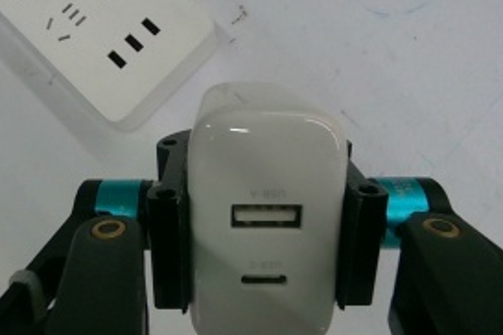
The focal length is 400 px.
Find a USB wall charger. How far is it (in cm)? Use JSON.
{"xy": [268, 223], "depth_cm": 8.1}
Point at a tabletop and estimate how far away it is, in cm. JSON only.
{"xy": [463, 57], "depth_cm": 25.0}
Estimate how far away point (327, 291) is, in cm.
8.4
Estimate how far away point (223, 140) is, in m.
0.08
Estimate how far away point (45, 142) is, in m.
0.26
